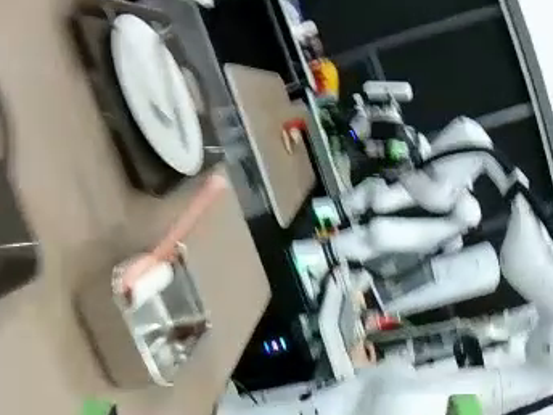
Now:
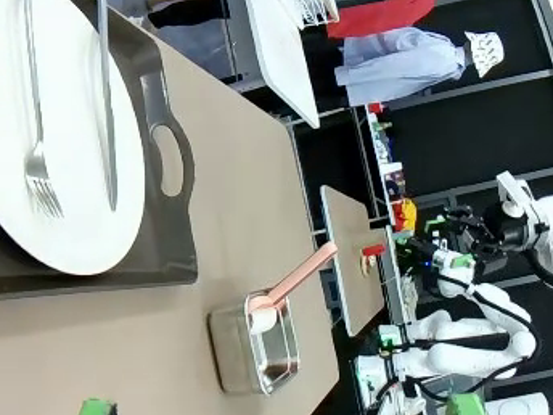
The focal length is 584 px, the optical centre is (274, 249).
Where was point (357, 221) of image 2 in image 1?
[273, 95]
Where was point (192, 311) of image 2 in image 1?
[47, 308]
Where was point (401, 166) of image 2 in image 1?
[314, 25]
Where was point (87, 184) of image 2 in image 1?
out of view
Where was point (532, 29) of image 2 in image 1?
out of view
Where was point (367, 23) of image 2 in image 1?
out of view
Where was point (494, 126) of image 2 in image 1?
out of view
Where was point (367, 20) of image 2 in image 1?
out of view
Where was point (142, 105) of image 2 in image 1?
out of view
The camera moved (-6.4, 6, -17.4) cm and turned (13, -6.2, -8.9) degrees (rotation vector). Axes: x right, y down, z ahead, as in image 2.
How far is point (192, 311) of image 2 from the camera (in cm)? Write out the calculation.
In image 1: (47, 308)
Lens distortion: too large to triangulate
Depth by eye ≈ 66.0 cm
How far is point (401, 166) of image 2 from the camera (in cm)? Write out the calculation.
In image 1: (314, 25)
Lens distortion: too large to triangulate
Depth by eye ≈ 492.6 cm
